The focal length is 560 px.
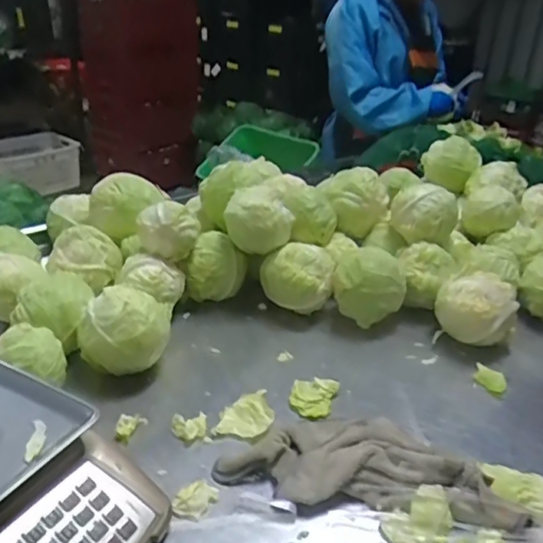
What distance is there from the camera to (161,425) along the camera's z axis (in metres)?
0.738

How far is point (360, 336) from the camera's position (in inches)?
39.36

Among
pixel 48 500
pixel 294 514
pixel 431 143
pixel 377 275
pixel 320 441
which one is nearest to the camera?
pixel 48 500

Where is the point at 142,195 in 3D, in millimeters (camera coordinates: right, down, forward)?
(-246, -145, 1060)

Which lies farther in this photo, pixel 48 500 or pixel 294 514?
pixel 294 514

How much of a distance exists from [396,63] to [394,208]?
1102 millimetres

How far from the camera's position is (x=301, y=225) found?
3.355ft

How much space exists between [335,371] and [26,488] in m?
0.458

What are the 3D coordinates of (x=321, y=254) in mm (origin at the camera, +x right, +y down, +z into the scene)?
(88, -30, 972)

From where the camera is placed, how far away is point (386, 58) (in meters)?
1.921

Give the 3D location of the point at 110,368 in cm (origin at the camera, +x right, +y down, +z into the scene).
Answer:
(-22.4, 13.5, 77.6)

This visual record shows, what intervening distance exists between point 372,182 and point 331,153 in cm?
127.0

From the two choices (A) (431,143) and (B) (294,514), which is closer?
(B) (294,514)

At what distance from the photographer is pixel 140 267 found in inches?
36.03

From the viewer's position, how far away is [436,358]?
0.899 m

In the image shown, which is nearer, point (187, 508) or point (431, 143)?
point (187, 508)

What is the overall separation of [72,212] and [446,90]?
4.120ft

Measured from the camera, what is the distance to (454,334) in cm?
91.0

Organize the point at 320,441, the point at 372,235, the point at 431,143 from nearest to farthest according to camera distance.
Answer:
the point at 320,441
the point at 372,235
the point at 431,143

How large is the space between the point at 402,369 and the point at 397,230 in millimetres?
321

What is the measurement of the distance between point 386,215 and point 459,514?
0.624 m

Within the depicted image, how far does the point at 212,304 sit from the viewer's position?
40.02 inches

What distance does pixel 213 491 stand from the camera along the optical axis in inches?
25.11
